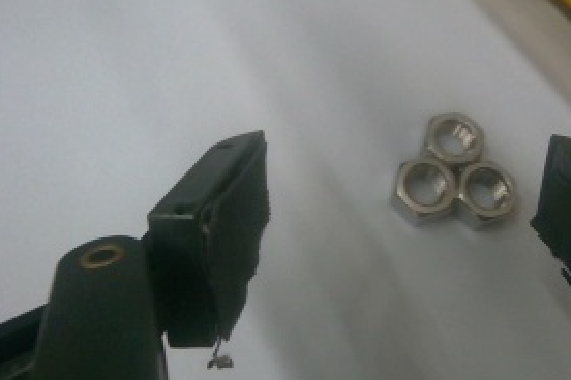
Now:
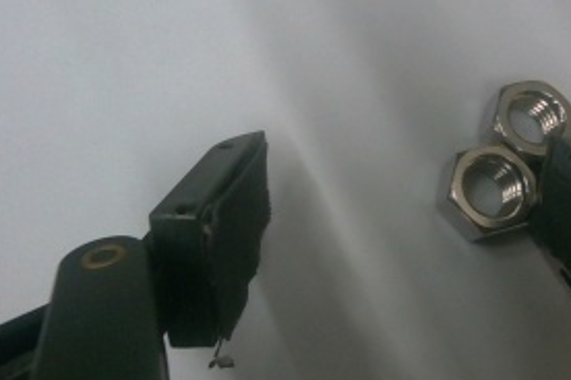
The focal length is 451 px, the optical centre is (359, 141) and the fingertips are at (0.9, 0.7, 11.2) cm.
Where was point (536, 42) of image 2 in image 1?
[458, 85]
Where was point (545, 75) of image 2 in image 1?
[463, 107]
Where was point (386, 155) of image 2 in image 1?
[352, 169]
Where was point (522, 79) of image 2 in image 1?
[447, 111]
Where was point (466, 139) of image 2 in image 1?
[409, 155]
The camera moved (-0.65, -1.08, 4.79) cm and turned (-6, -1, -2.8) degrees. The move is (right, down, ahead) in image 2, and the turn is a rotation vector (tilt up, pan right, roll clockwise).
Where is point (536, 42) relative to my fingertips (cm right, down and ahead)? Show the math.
In image 1: (458, 85)
Lens distortion: small
Corrected for the turn = (458, 85) rotated by (6, 1, 2.8) degrees = (472, 41)
Shift in x = 472 - 536 = -64 px
Pixels from centre = 472 - 359 = 113 px
Depth = (focal length * move right - pixels from centre * move ahead) / shift = (451 * (-0.65) - 113 * 4.79) / (-64) = (-293.15 - 541.27) / (-64) = -834.42 / (-64) = 13.0 cm
Right of the camera = (x - centre x) * depth / focal length = (536 - 359) * 13.0 / 451 = 5.1 cm
Down from the camera = (y - centre y) * depth / focal length = (42 - 141) * 13.0 / 451 = -2.9 cm
Offset = (right, down, depth) - fingertips = (5.1, -2.9, 13.0) - (0.9, 0.7, 11.2) = (4.2, -3.6, 1.8) cm
Between the fingers? no
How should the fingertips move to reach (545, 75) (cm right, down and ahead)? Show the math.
In image 1: (463, 107)
Lens distortion: small
Corrected for the turn = (463, 107) rotated by (6, 1, 2.8) degrees = (475, 64)
Shift in x = 475 - 545 = -70 px
Pixels from centre = 475 - 359 = 116 px
Depth = (focal length * move right - pixels from centre * move ahead) / shift = (451 * (-0.65) - 116 * 4.79) / (-70) = (-293.15 - 555.64) / (-70) = -848.79 / (-70) = 12.1 cm
Right of the camera = (x - centre x) * depth / focal length = (545 - 359) * 12.1 / 451 = 5.0 cm
Down from the camera = (y - centre y) * depth / focal length = (75 - 141) * 12.1 / 451 = -1.8 cm
Offset = (right, down, depth) - fingertips = (5.0, -1.8, 12.1) - (0.9, 0.7, 11.2) = (4.1, -2.5, 0.9) cm
Between the fingers? no
